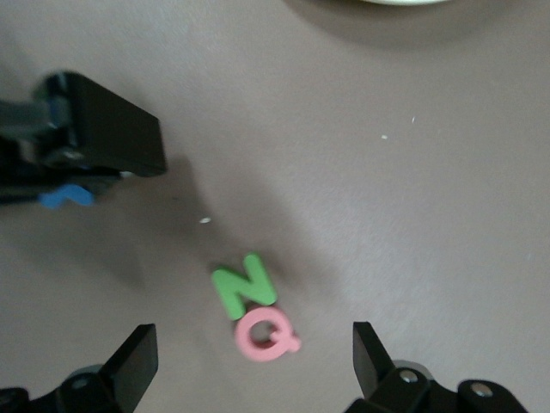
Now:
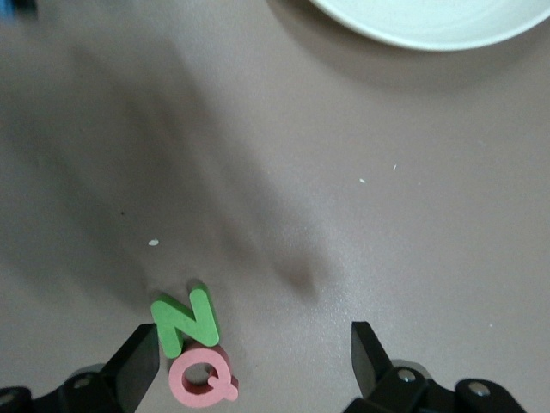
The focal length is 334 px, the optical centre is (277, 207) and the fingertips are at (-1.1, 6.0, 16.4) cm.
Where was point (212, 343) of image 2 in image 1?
[270, 302]
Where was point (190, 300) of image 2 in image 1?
[244, 266]
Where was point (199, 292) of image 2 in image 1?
[251, 258]
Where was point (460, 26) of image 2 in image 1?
out of view
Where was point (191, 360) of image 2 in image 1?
[253, 319]
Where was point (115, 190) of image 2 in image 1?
[165, 179]
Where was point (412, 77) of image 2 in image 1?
[417, 33]
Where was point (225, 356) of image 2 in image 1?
[283, 313]
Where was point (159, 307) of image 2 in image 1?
[218, 276]
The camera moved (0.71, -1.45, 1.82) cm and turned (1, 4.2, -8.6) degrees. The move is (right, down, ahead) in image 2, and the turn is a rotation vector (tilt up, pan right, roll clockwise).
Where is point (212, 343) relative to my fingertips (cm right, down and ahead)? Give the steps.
Same point in image 1: (270, 302)
Lens distortion: small
Without the rotation = (270, 302) rotated by (-1, -4.2, 8.6) degrees = (231, 305)
Shift in y = 305 - 343 = -38 px
Pixels from centre = 305 - 207 = 98 px
Depth = (focal length * move down - pixels from centre * move ahead) / shift = (334 * (-1.45) - 98 * 1.82) / (-38) = (-484.3 - 178.36) / (-38) = -662.66 / (-38) = 17.4 cm
Right of the camera = (x - centre x) * depth / focal length = (212 - 277) * 17.4 / 334 = -3.4 cm
Down from the camera = (y - centre y) * depth / focal length = (343 - 207) * 17.4 / 334 = 7.1 cm
Offset = (right, down, depth) - fingertips = (-3.4, 7.1, 17.4) - (-1.1, 6.0, 16.4) = (-2.3, 1.1, 1.0) cm
Between the fingers? maybe
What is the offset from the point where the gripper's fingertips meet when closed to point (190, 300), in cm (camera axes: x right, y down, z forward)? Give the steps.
Same point in image 1: (244, 266)
Lens distortion: small
Without the rotation = (244, 266) rotated by (-1, -4.2, 8.6) degrees = (210, 265)
Shift in y = 265 - 300 = -35 px
Pixels from centre = 265 - 207 = 58 px
Depth = (focal length * move down - pixels from centre * move ahead) / shift = (334 * (-1.45) - 58 * 1.82) / (-35) = (-484.3 - 105.56) / (-35) = -589.86 / (-35) = 16.9 cm
Right of the camera = (x - centre x) * depth / focal length = (190 - 277) * 16.9 / 334 = -4.4 cm
Down from the camera = (y - centre y) * depth / focal length = (300 - 207) * 16.9 / 334 = 4.7 cm
Offset = (right, down, depth) - fingertips = (-4.4, 4.7, 16.9) - (-1.1, 6.0, 16.4) = (-3.3, -1.3, 0.5) cm
Between the fingers? maybe
